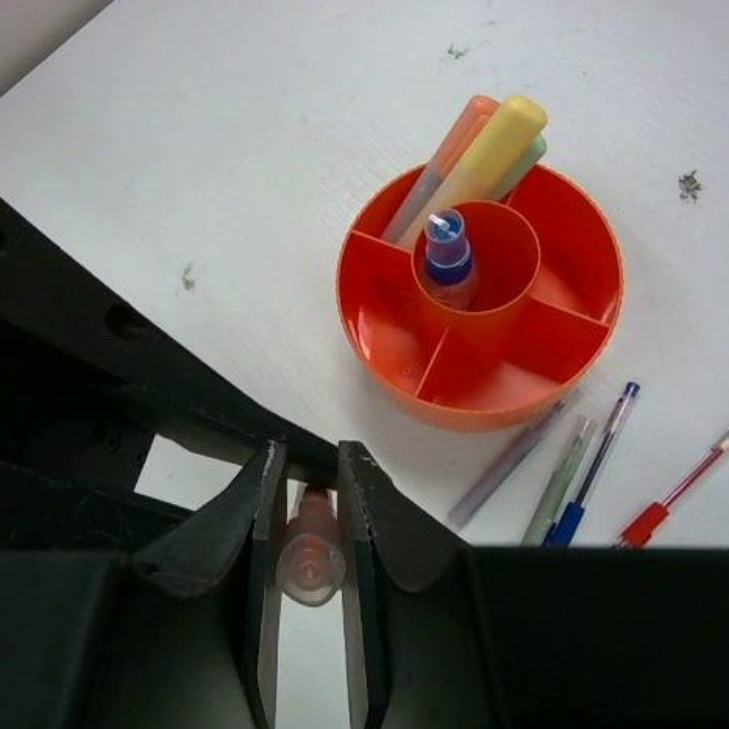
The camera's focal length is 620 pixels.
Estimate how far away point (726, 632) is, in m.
0.031
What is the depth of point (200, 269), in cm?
46.9
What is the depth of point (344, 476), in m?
0.117
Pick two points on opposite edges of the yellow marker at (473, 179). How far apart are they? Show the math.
Physical span ~ 2.3 cm
Edge pixels: (455, 165), (490, 192)
Span in pixels = sqrt((490 - 455)**2 + (192 - 165)**2) = 44 px
